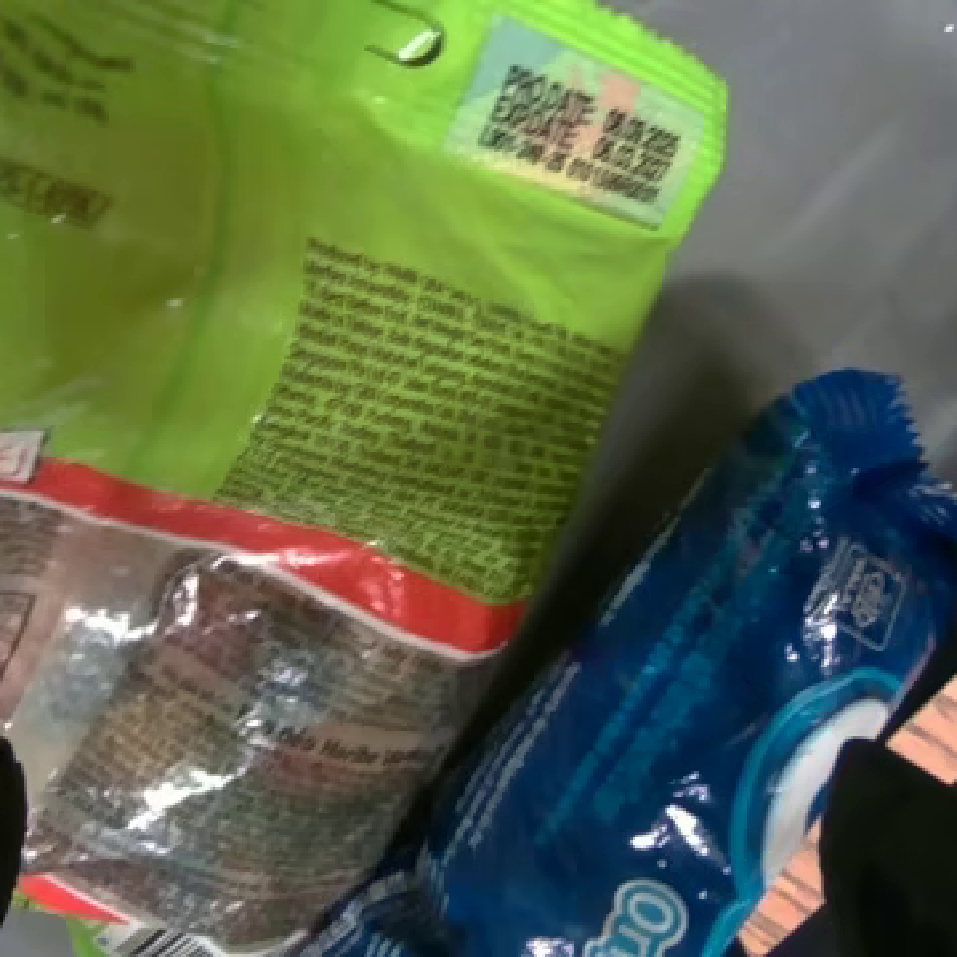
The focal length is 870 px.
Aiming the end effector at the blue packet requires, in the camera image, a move down.
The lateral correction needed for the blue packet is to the right.
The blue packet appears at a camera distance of 0.12 m.
